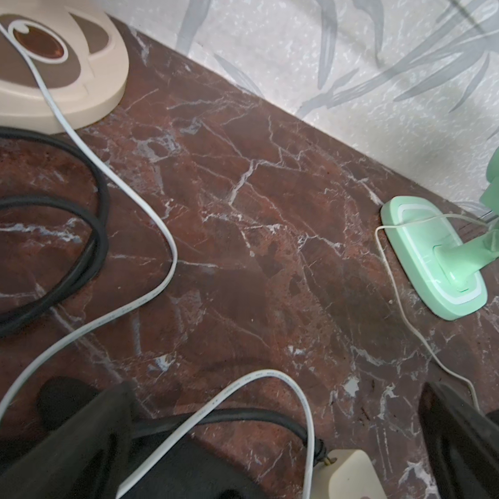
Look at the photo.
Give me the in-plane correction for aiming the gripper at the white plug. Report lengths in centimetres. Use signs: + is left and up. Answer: (-4.8, -14.4)
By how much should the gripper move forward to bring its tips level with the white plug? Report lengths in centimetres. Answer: 4.7
